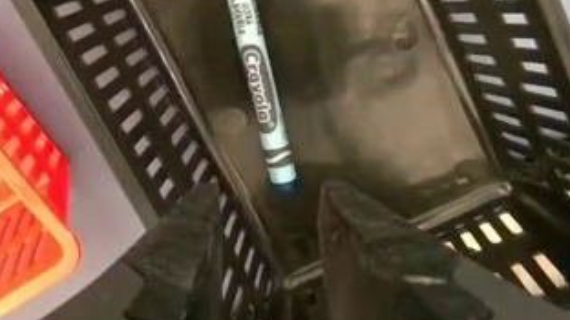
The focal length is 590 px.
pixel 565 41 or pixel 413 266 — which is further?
pixel 565 41

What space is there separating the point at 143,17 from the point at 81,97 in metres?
0.054

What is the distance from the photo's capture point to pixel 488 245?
194 millimetres

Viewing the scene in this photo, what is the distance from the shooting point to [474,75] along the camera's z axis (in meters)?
0.192

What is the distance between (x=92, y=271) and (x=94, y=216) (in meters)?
0.023

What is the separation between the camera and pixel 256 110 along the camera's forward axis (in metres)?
0.188

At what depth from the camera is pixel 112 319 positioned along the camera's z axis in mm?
60

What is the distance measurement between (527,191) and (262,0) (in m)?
0.102

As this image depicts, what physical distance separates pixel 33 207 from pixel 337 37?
10.5 centimetres

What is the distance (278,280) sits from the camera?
21.3 cm

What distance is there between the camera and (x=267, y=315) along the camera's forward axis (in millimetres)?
196

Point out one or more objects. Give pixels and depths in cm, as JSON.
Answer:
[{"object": "blue crayon", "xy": [253, 55], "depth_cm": 18.2}, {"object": "black basket", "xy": [364, 28], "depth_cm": 19.1}]

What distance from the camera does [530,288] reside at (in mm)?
175

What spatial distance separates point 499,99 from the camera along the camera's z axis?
0.606ft

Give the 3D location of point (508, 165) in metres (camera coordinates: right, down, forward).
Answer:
(0.071, 0.001, 0.201)

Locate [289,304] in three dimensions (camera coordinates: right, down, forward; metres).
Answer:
(0.001, 0.049, 0.210)

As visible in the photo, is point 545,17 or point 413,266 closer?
point 413,266

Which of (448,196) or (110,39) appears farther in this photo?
(448,196)
